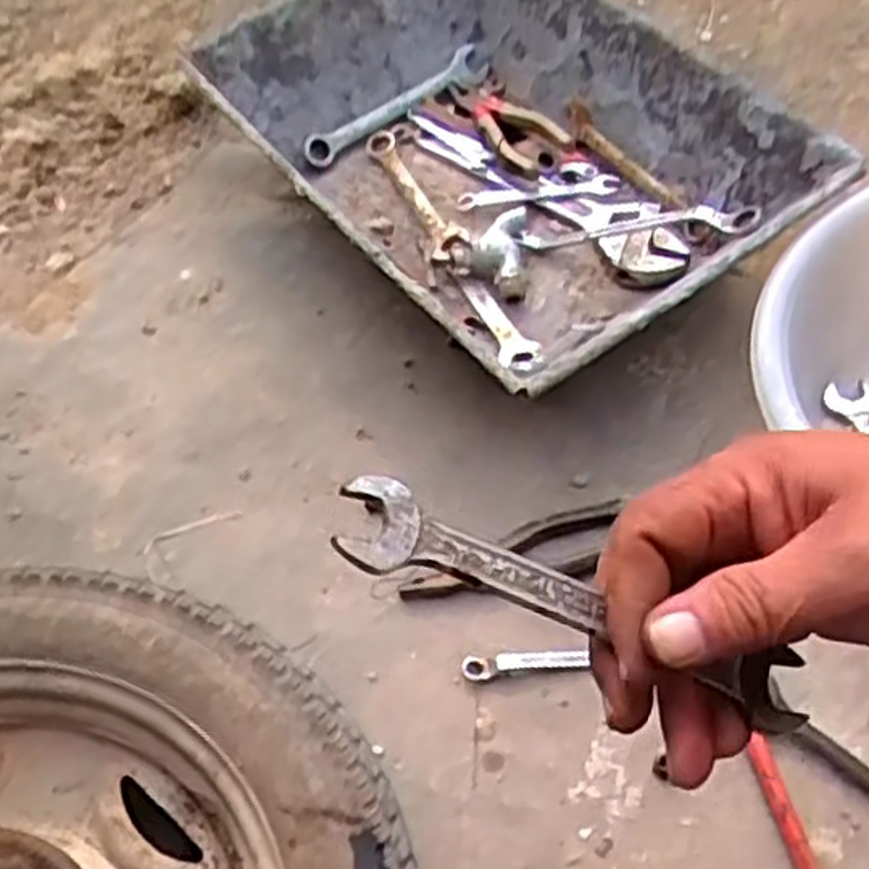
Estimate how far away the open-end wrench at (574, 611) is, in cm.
30.0
